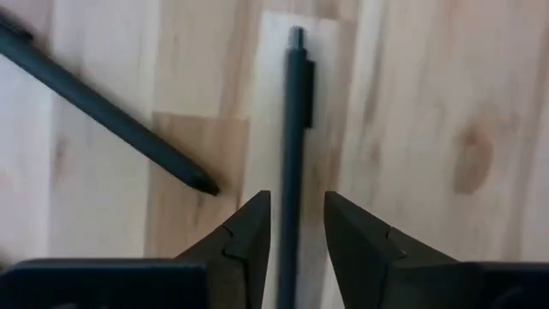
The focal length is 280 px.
**Gripper-to-black pen at <18, 50> alignment offset, please. Give it in cm.**
11.9cm to the left, then 5.8cm up

